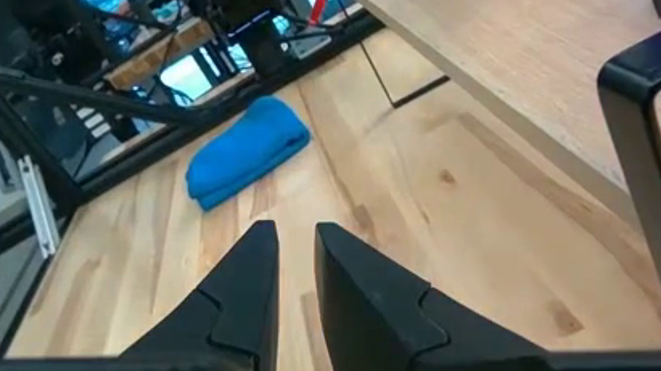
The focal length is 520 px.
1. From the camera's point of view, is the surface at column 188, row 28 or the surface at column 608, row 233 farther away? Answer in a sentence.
Seen from the camera, of the surface at column 608, row 233 and the surface at column 188, row 28 the further one is the surface at column 188, row 28.
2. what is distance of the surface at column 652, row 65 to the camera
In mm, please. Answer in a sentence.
The scene depth at the surface at column 652, row 65 is 79 mm.
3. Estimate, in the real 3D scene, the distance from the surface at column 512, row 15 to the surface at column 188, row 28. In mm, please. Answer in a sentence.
Measured in 3D, the distance from the surface at column 512, row 15 to the surface at column 188, row 28 is 1578 mm.
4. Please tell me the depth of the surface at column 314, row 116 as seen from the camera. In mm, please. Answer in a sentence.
The surface at column 314, row 116 is at a depth of 584 mm.
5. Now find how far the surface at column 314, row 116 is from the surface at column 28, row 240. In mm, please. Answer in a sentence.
The segment joining the surface at column 28, row 240 and the surface at column 314, row 116 has a length of 497 mm.
